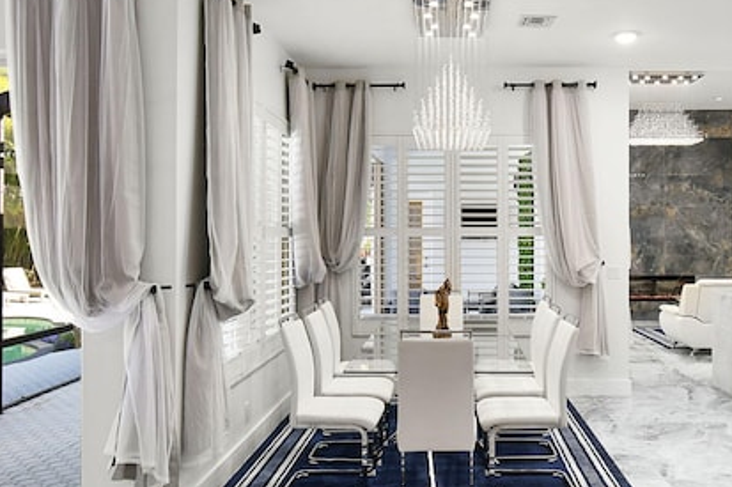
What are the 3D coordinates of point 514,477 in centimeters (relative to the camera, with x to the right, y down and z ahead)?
(84, 131, 407)

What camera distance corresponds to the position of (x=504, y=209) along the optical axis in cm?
600

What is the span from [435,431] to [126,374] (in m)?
1.41

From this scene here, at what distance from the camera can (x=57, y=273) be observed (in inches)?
128

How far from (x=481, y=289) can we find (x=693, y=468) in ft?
7.65

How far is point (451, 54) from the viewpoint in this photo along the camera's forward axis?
5482mm

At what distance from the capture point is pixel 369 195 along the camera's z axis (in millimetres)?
6085

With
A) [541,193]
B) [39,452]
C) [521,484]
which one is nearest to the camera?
[521,484]

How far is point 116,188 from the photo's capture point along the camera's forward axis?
10.7 feet

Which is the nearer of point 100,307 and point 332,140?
point 100,307

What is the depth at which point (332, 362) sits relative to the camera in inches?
185

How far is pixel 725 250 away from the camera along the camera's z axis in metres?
9.67

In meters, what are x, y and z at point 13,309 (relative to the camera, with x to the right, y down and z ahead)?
(-2.34, 0.43, 5.12)

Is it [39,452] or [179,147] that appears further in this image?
[39,452]

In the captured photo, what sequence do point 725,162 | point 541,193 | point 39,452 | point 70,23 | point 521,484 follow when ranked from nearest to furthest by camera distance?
point 70,23
point 521,484
point 39,452
point 541,193
point 725,162

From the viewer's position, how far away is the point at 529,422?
3.65m

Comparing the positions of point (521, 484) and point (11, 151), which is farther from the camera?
point (11, 151)

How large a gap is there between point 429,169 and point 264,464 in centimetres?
279

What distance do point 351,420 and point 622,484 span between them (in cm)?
152

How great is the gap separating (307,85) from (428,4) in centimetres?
189

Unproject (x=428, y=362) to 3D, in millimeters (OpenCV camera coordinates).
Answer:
(293, 551, 3386)

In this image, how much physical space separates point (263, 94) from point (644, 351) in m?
5.38

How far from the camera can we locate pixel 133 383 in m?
3.30
